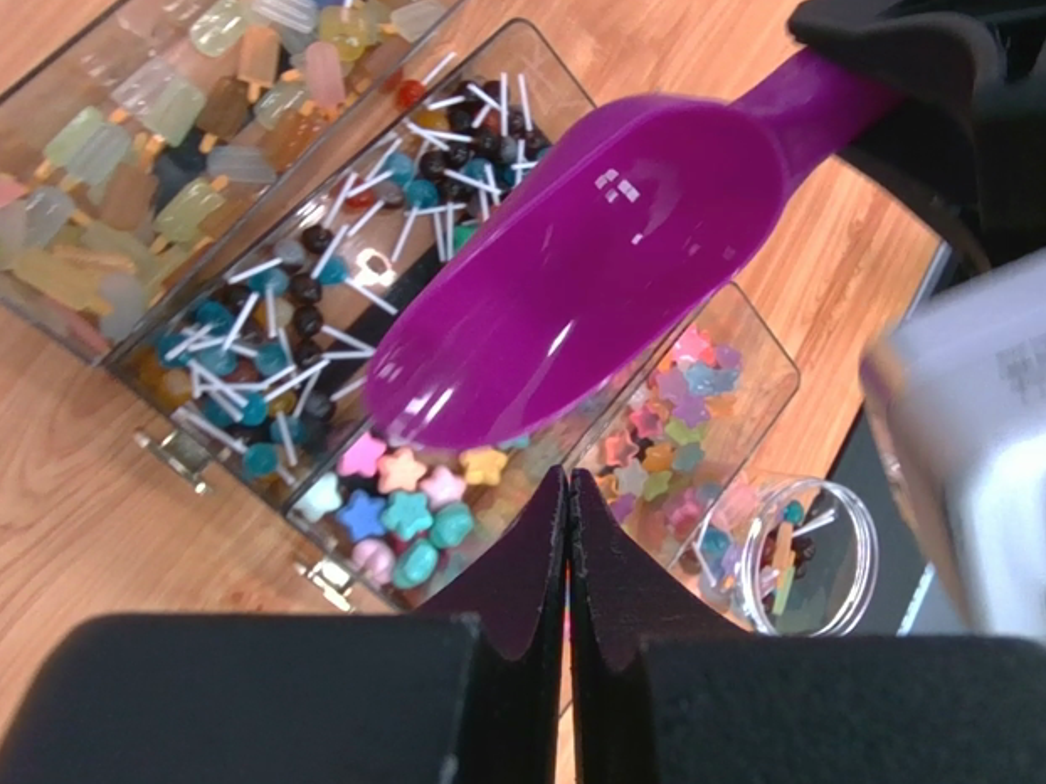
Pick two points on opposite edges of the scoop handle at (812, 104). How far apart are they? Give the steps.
Real size ≈ 2.7 cm
Edge pixels: (780, 66), (846, 144)
Size in the image = √((846 − 780)² + (144 − 66)²) = 102 px
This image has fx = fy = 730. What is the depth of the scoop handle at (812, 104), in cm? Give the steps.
Depth = focal length × real size ÷ size in the image = 730 × 2.7 ÷ 102 = 19.3 cm
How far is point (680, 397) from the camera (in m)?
0.42
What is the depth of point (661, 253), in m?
0.19
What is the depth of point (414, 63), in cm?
36.2
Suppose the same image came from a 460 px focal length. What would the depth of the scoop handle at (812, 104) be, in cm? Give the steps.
Depth = focal length × real size ÷ size in the image = 460 × 2.7 ÷ 102 = 12.2 cm
